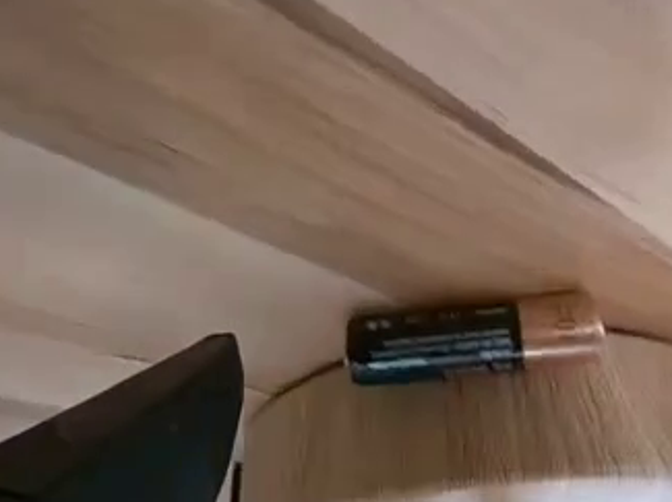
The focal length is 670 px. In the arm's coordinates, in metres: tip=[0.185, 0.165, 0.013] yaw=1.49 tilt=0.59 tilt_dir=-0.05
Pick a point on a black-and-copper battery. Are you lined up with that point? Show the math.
Black-and-copper battery: pixel (489, 337)
Spot straight below the gripper: (479, 244)
Offset right in the picture: about 0.003 m
Offset up in the picture: about -0.019 m
Picture right, in the arm's axes = (cos(yaw), sin(yaw)) = (cos(1.49), sin(1.49)) = (0.081, 0.997)
Picture up, in the arm's axes = (-sin(yaw), cos(yaw)) = (-0.997, 0.081)
Move = offset right * picture right + offset up * picture up = 0.003 * (0.081, 0.997) + (-0.019) * (-0.997, 0.081) = (0.019, 0.001) m
New position = tip + move = (0.185, 0.165) + (0.019, 0.001) = (0.204, 0.166) m
Length of the move = sqrt(0.019^2 + 0.001^2) = 0.019 m
Lined up (within 0.02 m)? 0.019 < 0.02, so yes
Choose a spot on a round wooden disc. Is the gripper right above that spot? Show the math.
Round wooden disc: pixel (559, 463)
Spot straight below the gripper: (479, 244)
Offset right in the picture: about 0.016 m
Offset up in the picture: about -0.035 m
Picture right, in the arm's axes = (cos(yaw), sin(yaw)) = (cos(1.49), sin(1.49)) = (0.081, 0.997)
Picture up, in the arm's axes = (-sin(yaw), cos(yaw)) = (-0.997, 0.081)
Move = offset right * picture right + offset up * picture up = 0.016 * (0.081, 0.997) + (-0.035) * (-0.997, 0.081) = (0.036, 0.013) m
New position = tip + move = (0.185, 0.165) + (0.036, 0.013) = (0.221, 0.178) m
Length of the move = sqrt(0.036^2 + 0.013^2) = 0.038 m
Lined up (within 0.02 m)? 0.038 >= 0.02, so no
